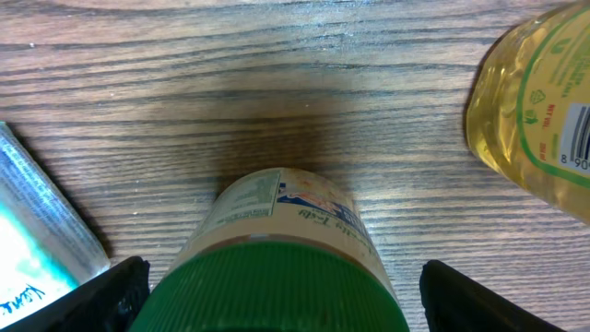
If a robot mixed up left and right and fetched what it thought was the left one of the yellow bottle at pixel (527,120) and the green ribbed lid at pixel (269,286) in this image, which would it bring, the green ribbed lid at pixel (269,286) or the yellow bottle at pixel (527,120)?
the yellow bottle
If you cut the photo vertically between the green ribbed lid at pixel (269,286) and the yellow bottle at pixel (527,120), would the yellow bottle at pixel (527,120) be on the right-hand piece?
yes
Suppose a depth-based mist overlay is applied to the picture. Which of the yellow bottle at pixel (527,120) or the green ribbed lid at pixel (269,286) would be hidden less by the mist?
the green ribbed lid
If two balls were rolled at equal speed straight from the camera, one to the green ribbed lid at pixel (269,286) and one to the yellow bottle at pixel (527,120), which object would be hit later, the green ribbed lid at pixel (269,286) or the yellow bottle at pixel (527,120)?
the yellow bottle
